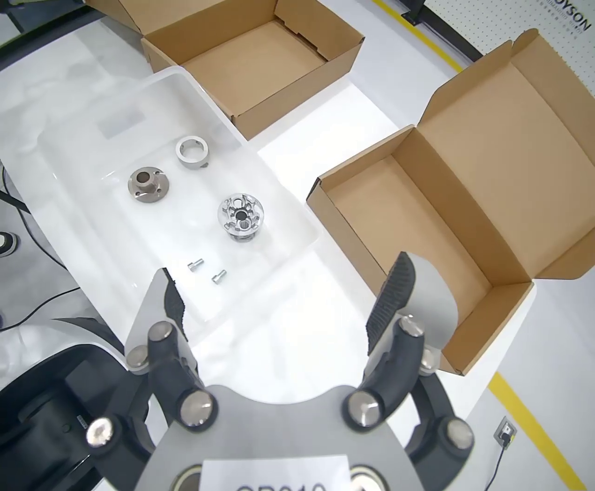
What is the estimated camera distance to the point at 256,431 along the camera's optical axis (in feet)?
0.177

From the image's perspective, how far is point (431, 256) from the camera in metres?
0.374

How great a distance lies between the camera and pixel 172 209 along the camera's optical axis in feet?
1.078

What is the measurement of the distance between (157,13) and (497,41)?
1811 millimetres

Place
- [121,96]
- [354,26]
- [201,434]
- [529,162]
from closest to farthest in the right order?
[201,434]
[121,96]
[529,162]
[354,26]

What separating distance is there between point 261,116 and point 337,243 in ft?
0.769

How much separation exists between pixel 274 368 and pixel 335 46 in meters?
0.581

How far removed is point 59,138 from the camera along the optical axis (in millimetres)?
248

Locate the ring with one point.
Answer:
(193,150)

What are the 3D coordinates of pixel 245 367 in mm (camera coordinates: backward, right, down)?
(-295, -57, 159)

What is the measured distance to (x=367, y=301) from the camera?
0.342 meters

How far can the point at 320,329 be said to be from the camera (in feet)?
1.054

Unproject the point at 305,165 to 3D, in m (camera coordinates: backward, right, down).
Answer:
(-0.382, 0.027, -0.136)

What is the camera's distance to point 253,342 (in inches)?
11.96

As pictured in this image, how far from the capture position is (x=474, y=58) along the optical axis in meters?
1.264

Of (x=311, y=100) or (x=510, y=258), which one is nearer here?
(x=510, y=258)

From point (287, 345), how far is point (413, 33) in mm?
1990

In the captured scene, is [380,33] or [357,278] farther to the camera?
[380,33]
